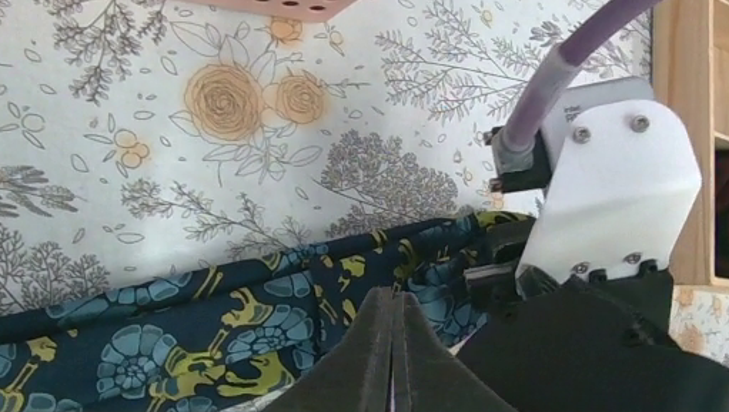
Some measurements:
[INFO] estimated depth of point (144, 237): 28.7 cm.
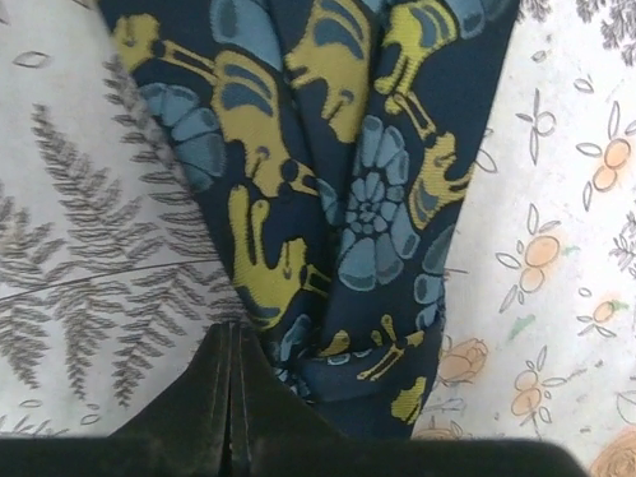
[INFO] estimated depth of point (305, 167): 13.6 cm.
